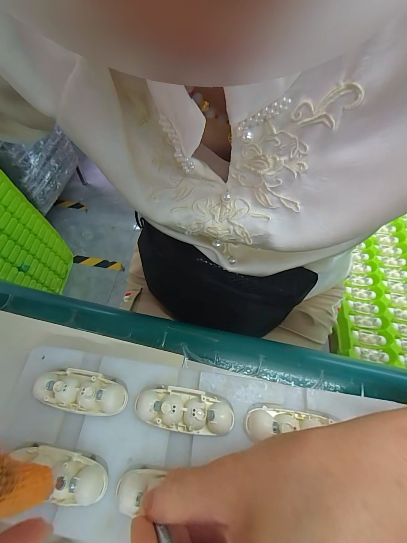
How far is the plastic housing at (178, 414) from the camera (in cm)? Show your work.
Edge pixels: (135, 402), (234, 419)
Real size ≈ 6.6 cm
Size in pixels = √((234 - 135)² + (419 - 402)²) = 100 px
Focal length ≈ 260 px
Distance from the camera = focal length · real size / size in pixels = 260 · 6.6 / 100 = 17.2 cm
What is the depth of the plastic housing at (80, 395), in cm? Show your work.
Edge pixels: (33, 384), (127, 401)
Real size ≈ 6.5 cm
Size in pixels = √((127 - 33)² + (401 - 384)²) = 96 px
Distance from the camera = focal length · real size / size in pixels = 260 · 6.5 / 96 = 17.6 cm
